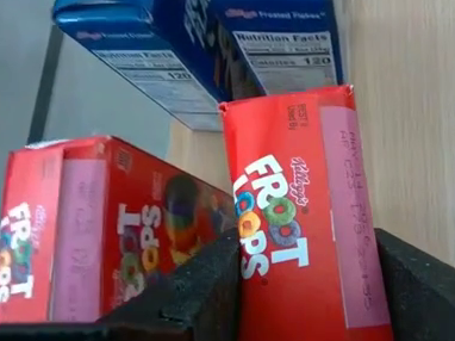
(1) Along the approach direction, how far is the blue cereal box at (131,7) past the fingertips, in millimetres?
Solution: Approx. 43 mm.
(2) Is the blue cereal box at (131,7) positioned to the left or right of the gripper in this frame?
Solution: It's left for the blue cereal box at (131,7).
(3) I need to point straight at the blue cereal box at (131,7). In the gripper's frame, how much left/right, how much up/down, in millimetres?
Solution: Move 57 mm to the left and 65 mm up.
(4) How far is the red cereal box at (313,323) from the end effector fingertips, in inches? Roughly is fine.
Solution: Approximately 1 in.
